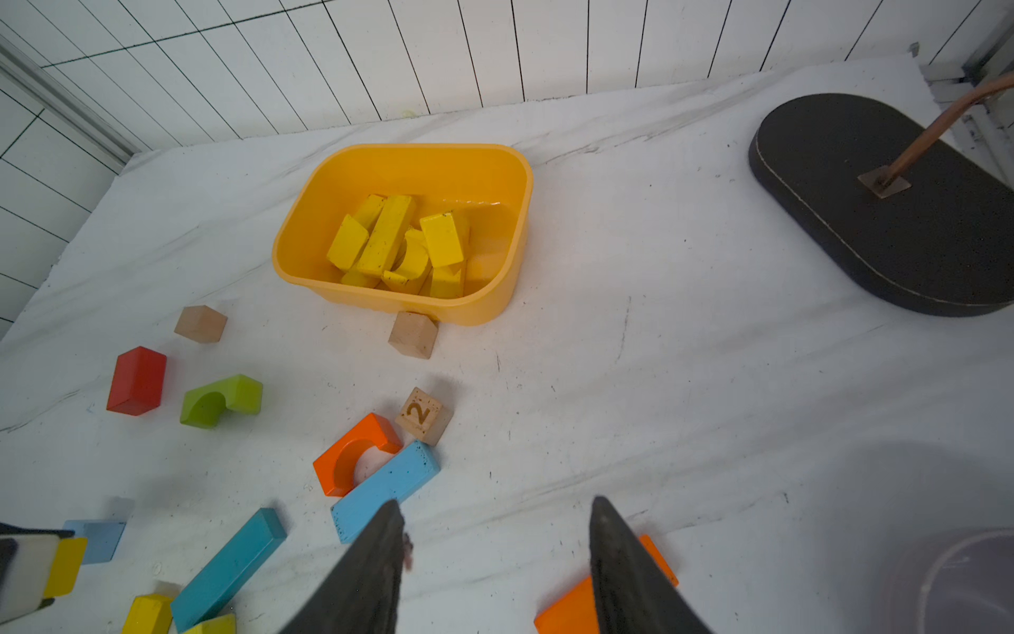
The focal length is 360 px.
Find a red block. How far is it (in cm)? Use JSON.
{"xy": [139, 375], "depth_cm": 37.4}
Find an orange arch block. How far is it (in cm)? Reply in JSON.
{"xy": [371, 432], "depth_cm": 28.5}
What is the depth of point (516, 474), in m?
0.276
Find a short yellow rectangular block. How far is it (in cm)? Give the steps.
Location: (378, 256)
Endpoints: (369, 276), (406, 195)
Size in the image = sqrt((406 - 369)^2 + (276 - 195)^2) = 89 px
True size: about 9.4 cm
Distance = focal length * true size / size in the image = 360 * 9.4 / 89 = 38.0 cm
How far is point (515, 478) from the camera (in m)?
0.275
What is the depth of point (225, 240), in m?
0.474
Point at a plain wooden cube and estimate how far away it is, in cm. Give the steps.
Location: (413, 333)
Endpoints: (392, 328), (434, 341)
Size in the image = sqrt((434 - 392)^2 + (341 - 328)^2) = 44 px
True size: about 3.9 cm
Distance = focal length * true size / size in the image = 360 * 3.9 / 44 = 31.9 cm
